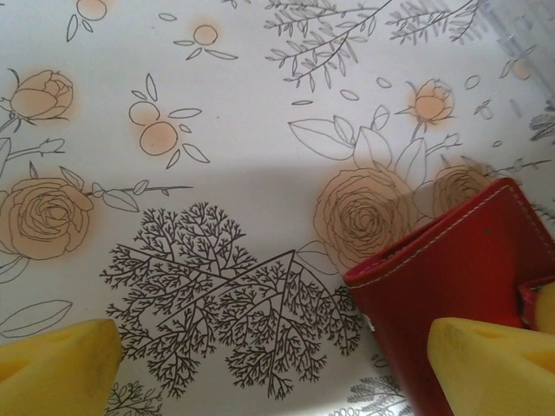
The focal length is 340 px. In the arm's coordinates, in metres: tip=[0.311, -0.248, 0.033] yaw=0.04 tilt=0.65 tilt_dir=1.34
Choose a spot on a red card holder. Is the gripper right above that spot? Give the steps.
Red card holder: at (461, 266)
Going straight down, the gripper lands at: (275, 321)
Gap right in the picture ≈ 0.059 m
Gap up in the picture ≈ 0.017 m
Picture right, in the arm's axes = (cos(yaw), sin(yaw)) = (cos(0.04), sin(0.04)) = (0.999, 0.040)
Picture up, in the arm's axes = (-sin(yaw), cos(yaw)) = (-0.040, 0.999)
Move = gap right × picture right + gap up × picture up = 0.059 × (0.999, 0.040) + 0.017 × (-0.040, 0.999) = (0.058, 0.019) m
New position = tip + move = (0.311, -0.248) + (0.058, 0.019) = (0.369, -0.229) m
Distance to move = √(0.058² + 0.019²) = 0.061 m
Lined up (within 0.02 m)? 0.061 ≥ 0.02, so no
